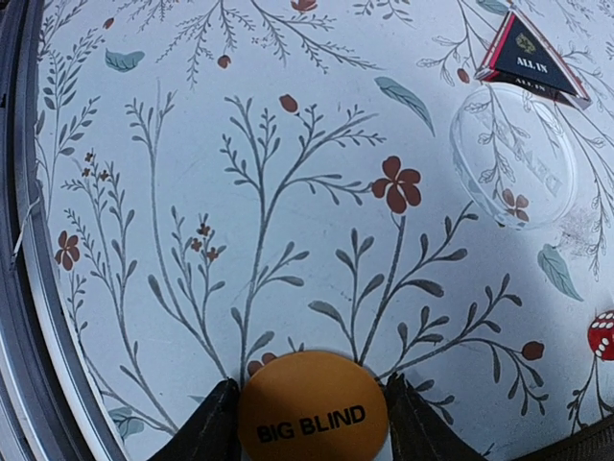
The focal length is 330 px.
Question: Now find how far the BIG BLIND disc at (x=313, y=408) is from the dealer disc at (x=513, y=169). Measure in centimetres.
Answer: 11.2 cm

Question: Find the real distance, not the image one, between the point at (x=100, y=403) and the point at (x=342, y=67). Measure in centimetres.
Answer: 16.7 cm

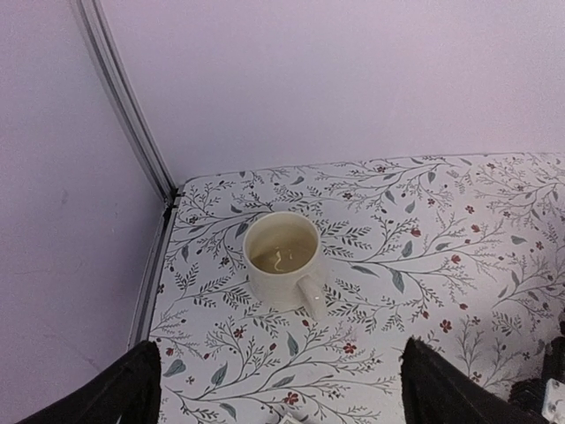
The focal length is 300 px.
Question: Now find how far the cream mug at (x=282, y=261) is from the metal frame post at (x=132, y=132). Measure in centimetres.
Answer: 32.2 cm

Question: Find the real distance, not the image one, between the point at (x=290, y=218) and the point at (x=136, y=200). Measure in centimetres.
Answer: 28.4 cm

